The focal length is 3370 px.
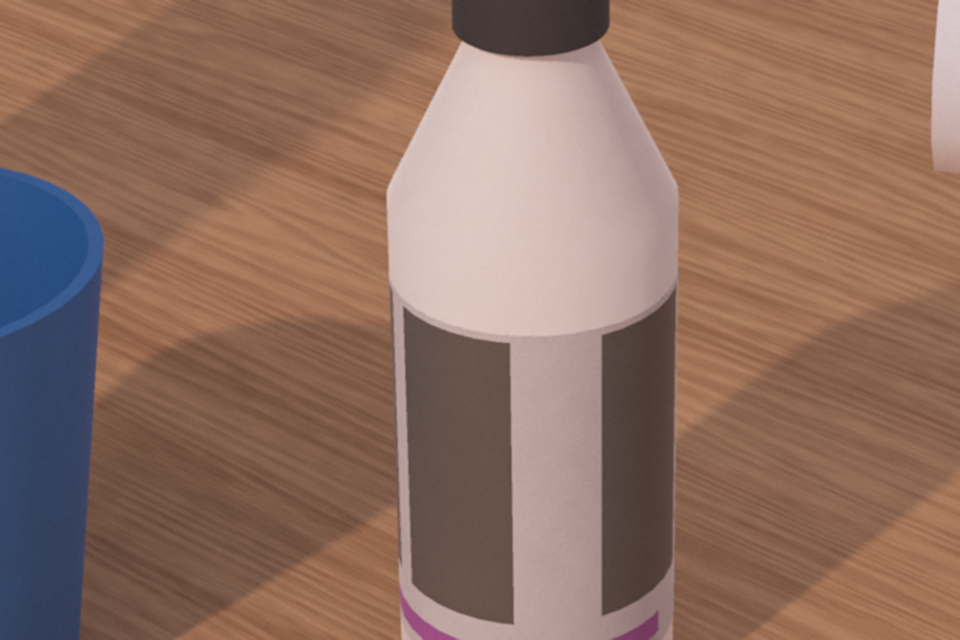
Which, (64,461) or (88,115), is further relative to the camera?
(88,115)

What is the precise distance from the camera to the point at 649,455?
665mm

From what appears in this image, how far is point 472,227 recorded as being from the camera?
63.3 centimetres

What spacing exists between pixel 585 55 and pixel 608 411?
7.0 centimetres

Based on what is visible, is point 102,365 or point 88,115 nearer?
point 102,365

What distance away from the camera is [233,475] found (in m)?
0.779

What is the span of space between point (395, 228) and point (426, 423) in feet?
0.131

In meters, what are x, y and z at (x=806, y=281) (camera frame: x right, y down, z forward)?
(0.083, -0.010, 0.856)

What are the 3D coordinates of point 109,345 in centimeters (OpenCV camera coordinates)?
(-9.2, 0.6, 83.4)

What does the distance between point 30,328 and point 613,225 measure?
112 mm

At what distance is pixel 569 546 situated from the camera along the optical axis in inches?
26.10

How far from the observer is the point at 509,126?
63.0 centimetres

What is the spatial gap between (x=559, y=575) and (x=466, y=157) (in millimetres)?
89

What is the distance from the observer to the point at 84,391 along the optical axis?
0.667 metres

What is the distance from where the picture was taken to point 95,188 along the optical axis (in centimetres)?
90.9

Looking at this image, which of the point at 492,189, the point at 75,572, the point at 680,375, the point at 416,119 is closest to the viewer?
the point at 492,189

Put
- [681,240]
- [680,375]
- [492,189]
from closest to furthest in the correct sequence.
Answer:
1. [492,189]
2. [680,375]
3. [681,240]

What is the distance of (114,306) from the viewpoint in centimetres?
85.1

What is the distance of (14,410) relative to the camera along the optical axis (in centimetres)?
64.6

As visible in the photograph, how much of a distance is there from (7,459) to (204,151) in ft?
0.937

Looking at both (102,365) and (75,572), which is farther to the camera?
(102,365)

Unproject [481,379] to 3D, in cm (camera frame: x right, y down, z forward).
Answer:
(0.0, 1.1, 64.6)

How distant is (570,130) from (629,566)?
95 mm
